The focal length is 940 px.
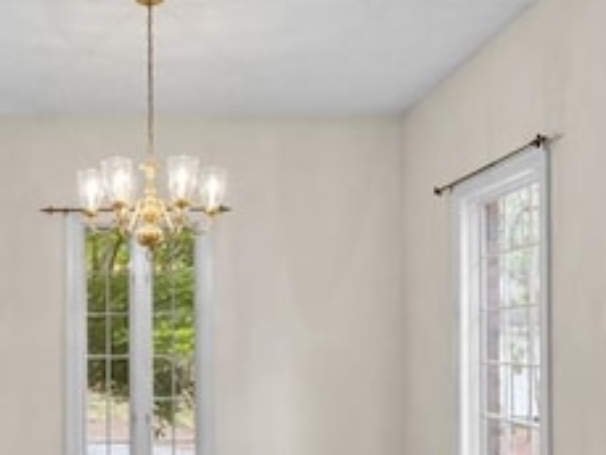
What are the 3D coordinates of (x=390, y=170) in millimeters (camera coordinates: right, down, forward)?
(528, -346, 6307)

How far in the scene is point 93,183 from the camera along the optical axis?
377 centimetres

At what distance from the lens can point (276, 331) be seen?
6056mm

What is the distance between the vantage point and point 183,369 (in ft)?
19.7

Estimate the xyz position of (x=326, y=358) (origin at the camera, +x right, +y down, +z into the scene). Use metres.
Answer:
(0.14, 0.84, 6.09)

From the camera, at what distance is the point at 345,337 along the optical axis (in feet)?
20.1

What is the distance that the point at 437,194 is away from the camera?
5.57 m

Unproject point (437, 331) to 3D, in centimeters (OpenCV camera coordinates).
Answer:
(74, 61, 555)

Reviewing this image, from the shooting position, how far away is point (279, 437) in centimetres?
598

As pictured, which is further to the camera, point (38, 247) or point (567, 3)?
point (38, 247)

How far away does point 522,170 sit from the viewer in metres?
4.43

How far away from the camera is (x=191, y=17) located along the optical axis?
13.7 ft

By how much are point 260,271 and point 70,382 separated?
1.41 metres

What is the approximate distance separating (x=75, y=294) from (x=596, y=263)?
3315 millimetres

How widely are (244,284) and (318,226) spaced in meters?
0.60

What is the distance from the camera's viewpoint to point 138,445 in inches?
231

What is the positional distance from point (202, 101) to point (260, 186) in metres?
0.74

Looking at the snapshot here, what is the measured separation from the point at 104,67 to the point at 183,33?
68 centimetres

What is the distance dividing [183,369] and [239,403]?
1.38 feet

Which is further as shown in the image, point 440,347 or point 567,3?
point 440,347
